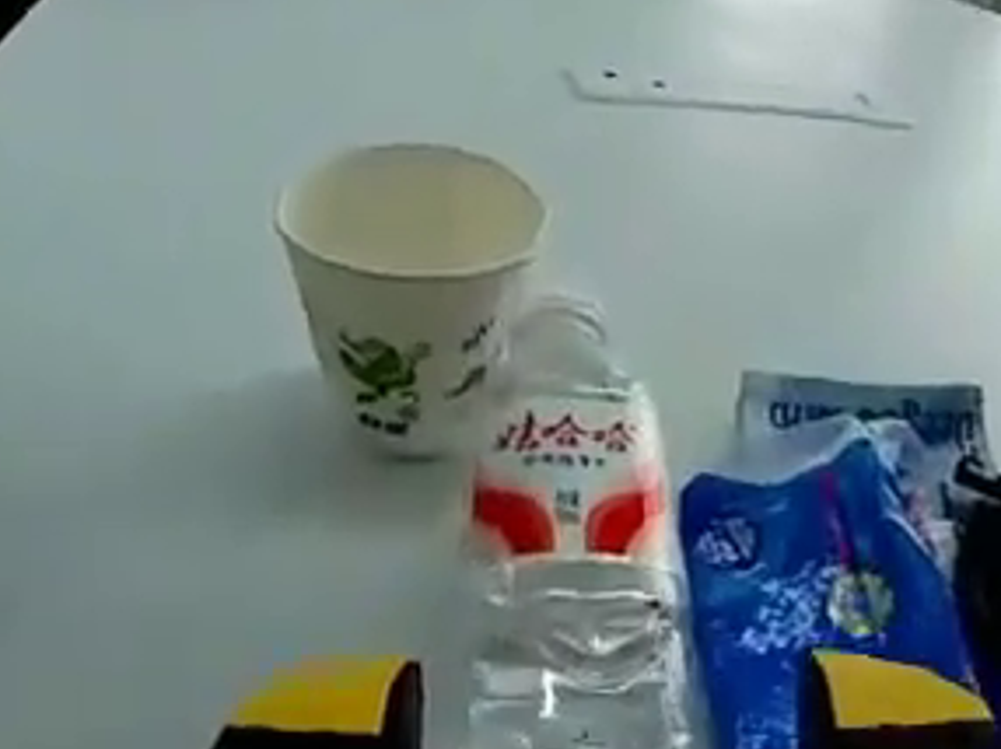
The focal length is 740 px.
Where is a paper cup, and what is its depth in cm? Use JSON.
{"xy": [407, 288], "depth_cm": 17.5}
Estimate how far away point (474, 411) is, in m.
0.225
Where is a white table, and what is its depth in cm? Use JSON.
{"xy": [29, 523], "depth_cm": 17.3}
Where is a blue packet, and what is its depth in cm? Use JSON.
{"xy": [820, 624], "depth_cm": 18.6}
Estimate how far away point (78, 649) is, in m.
0.152
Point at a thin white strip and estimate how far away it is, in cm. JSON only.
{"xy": [736, 99], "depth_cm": 50.3}
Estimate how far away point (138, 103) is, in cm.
35.8
